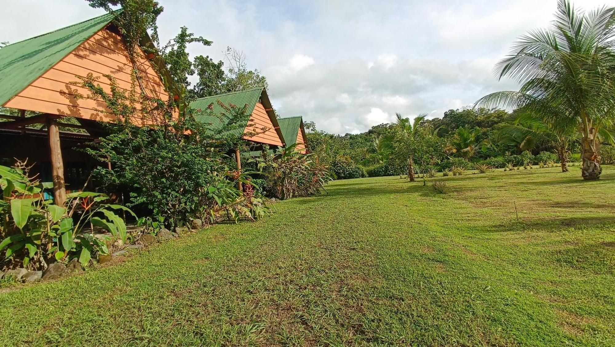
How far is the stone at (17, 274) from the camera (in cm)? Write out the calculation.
Edges: (3, 277), (28, 271)
Actual span ~ 33.2 cm
Span in the image = sqrt((28 - 3)**2 + (277 - 271)**2) = 26 px
Focal length ~ 280 px
Depth = focal length * actual span / span in the image = 280 * 33.2 / 26 = 357.5 cm
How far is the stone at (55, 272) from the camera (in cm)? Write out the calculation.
Edges: (43, 273), (67, 269)
Actual span ~ 32.1 cm
Span in the image = sqrt((67 - 43)**2 + (273 - 269)**2) = 24 px
Depth = focal length * actual span / span in the image = 280 * 32.1 / 24 = 374.5 cm
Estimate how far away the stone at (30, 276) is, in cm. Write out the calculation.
Edges: (21, 278), (42, 274)
Actual span ~ 27.5 cm
Span in the image = sqrt((42 - 21)**2 + (278 - 274)**2) = 21 px
Depth = focal length * actual span / span in the image = 280 * 27.5 / 21 = 366.7 cm
